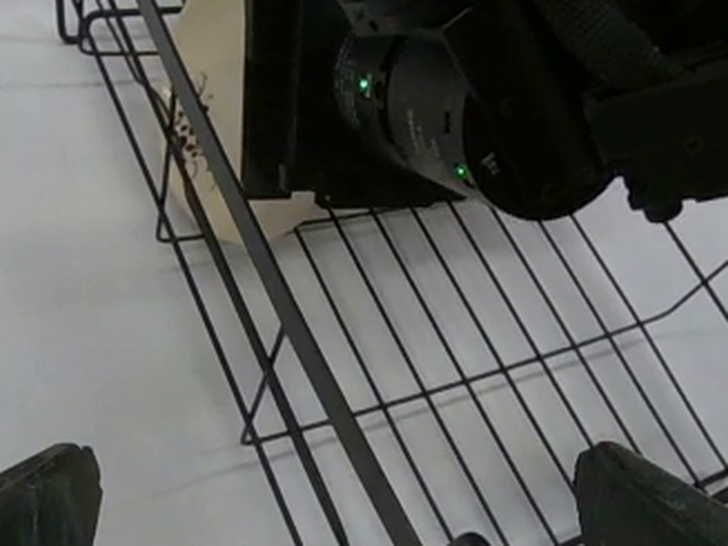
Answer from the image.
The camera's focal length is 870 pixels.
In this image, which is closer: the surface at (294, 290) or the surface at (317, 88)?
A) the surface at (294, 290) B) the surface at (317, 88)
B
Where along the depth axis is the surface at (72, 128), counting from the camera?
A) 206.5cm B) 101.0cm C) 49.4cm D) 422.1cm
C
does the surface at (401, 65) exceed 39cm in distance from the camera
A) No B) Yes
A
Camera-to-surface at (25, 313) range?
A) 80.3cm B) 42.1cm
B
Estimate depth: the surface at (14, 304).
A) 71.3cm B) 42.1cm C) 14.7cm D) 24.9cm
B
